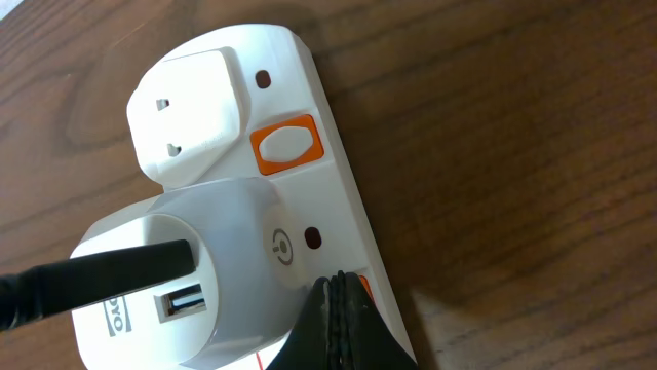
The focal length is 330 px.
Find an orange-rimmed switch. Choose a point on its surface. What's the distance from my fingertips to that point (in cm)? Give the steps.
Where the fingertips would meet: pixel (324, 305), depth: about 9.5 cm
Orange-rimmed switch: pixel (285, 143), depth: about 11.0 cm
Ahead = object depth - fingertip depth = 11.0 - 9.5 = 1.5 cm
Right of the fingertips: about -1.3 cm
Down from the fingertips: about -4.8 cm
Straight-line distance = sqrt(ahead^2 + right^2 + down^2) = sqrt(1.5^2 + (-1.3)^2 + (-4.8)^2) = 5.2 cm
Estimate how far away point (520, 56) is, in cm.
10.7
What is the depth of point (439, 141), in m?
0.115
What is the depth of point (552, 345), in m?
0.102
